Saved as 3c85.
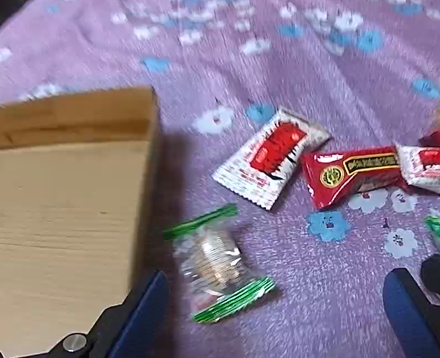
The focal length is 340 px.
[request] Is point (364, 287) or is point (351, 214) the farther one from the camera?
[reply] Point (351, 214), I'd say.
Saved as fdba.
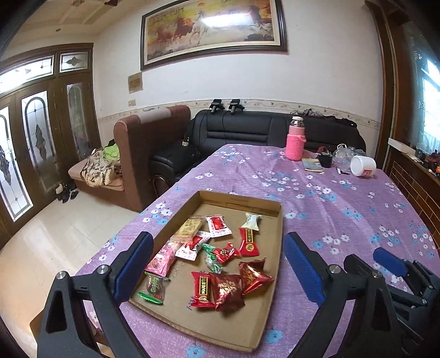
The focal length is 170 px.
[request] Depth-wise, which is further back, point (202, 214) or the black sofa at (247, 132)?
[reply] The black sofa at (247, 132), by depth.
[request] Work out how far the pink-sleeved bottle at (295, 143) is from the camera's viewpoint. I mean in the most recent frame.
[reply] It's about 25.1 inches away.
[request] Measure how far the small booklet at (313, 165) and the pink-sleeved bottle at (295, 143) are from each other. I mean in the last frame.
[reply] My estimate is 4.6 inches.
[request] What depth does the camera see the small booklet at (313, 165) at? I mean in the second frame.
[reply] It's 23.9 inches away.
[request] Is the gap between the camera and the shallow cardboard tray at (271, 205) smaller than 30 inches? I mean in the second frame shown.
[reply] Yes.
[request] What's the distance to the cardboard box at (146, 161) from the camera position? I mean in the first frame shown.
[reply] It's roughly 6.4 inches from the lens.
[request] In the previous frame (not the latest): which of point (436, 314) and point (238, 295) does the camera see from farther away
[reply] My answer is point (238, 295).
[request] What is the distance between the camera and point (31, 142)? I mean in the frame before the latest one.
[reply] Roughly 9.0 inches from the viewpoint.
